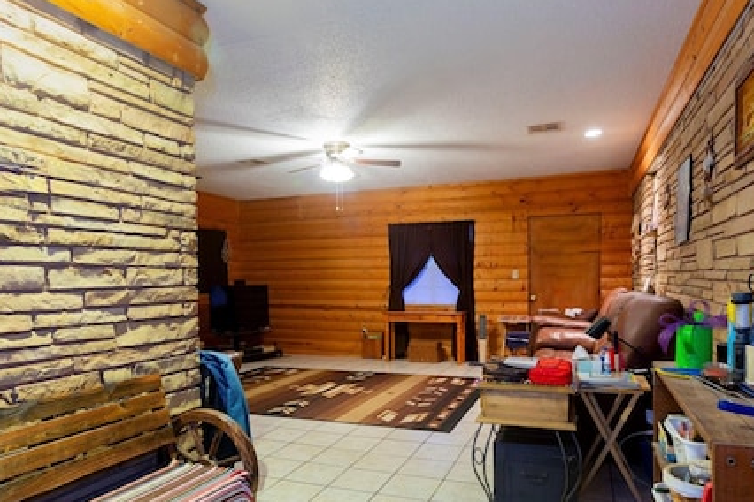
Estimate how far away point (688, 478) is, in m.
1.18
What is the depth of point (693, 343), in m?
1.57
